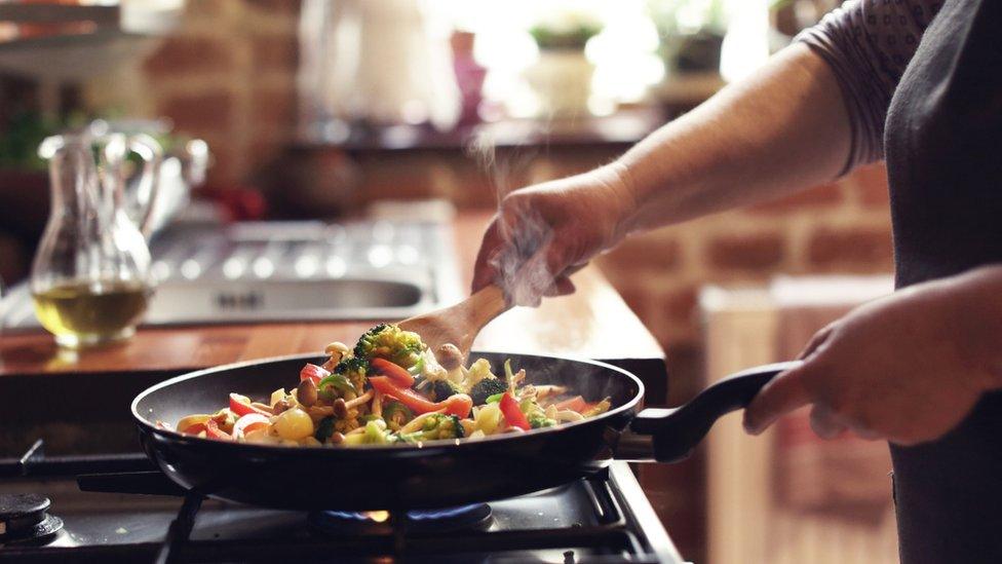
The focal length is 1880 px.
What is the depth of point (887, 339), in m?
0.933
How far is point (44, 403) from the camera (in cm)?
123.9
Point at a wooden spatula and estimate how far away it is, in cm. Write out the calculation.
Location: (459, 320)
Edges: (400, 328), (506, 301)
Size in the image = sqrt((506 - 400)^2 + (328 - 301)^2) = 109 px
Actual size: about 6.8 cm
Distance from the camera = focal length * actual size / size in the image = 1880 * 6.8 / 109 = 117.3 cm
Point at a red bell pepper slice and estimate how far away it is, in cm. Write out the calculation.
Location: (420, 401)
Edges: (369, 381), (469, 410)
Size in the image = sqrt((469 - 369)^2 + (410 - 381)^2) = 104 px
Actual size: about 5.9 cm
Distance from the camera = focal length * actual size / size in the image = 1880 * 5.9 / 104 = 106.7 cm
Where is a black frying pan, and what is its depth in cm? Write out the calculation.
Location: (425, 460)
Edges: (153, 455), (784, 368)
Size in the image = sqrt((784 - 153)^2 + (455 - 368)^2) = 637 px
Actual size: about 32.9 cm
Distance from the camera = focal length * actual size / size in the image = 1880 * 32.9 / 637 = 97.1 cm
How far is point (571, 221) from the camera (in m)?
1.238
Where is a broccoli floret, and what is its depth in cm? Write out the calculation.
Location: (390, 345)
Edges: (358, 341), (424, 348)
Size in the image = sqrt((424 - 358)^2 + (348 - 341)^2) = 66 px
Actual size: about 3.8 cm
Distance from the camera = focal length * actual size / size in the image = 1880 * 3.8 / 66 = 108.2 cm
